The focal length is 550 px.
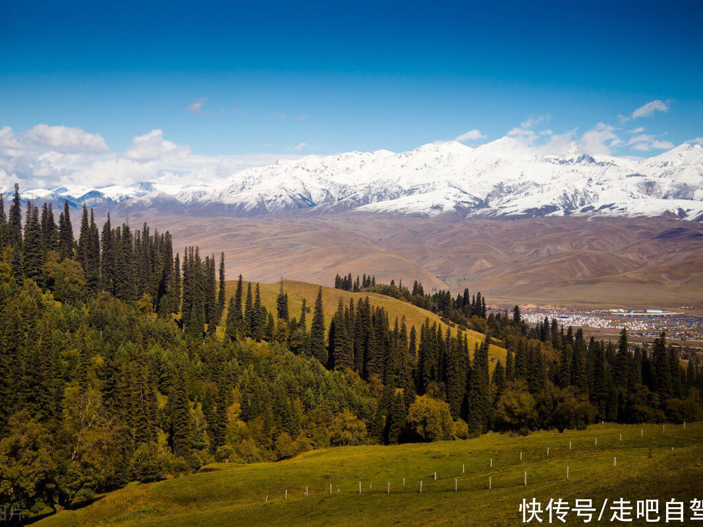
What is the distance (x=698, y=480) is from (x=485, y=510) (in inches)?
769

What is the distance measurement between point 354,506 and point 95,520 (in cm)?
3826

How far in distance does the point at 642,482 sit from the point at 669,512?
8.82 meters

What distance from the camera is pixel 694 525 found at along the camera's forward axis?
42408 mm

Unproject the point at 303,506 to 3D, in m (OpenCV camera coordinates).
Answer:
(-6.45, 32.31, 73.77)

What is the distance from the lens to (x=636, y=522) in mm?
44763

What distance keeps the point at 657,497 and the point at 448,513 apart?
20231 millimetres

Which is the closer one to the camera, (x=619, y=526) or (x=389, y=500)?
(x=619, y=526)

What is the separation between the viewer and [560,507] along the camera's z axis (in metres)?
50.8

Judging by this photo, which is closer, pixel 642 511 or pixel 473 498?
pixel 642 511

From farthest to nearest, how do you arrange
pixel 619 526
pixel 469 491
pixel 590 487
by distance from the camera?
pixel 469 491
pixel 590 487
pixel 619 526

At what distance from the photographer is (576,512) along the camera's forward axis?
162 feet

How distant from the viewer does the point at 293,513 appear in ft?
231

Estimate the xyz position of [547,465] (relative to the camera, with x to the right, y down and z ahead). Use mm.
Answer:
(28138, 28805, 79378)

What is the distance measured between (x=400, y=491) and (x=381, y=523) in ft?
58.7

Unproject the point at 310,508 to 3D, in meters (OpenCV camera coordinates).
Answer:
(-5.35, 31.86, 71.97)

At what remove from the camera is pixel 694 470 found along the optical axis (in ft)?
177

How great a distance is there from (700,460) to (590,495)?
13.9 meters

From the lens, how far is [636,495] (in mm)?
49813

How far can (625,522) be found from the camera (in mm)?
44852

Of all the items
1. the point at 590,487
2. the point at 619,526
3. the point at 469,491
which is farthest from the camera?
the point at 469,491

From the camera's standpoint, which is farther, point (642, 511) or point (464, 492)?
point (464, 492)

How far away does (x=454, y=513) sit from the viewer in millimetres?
57440
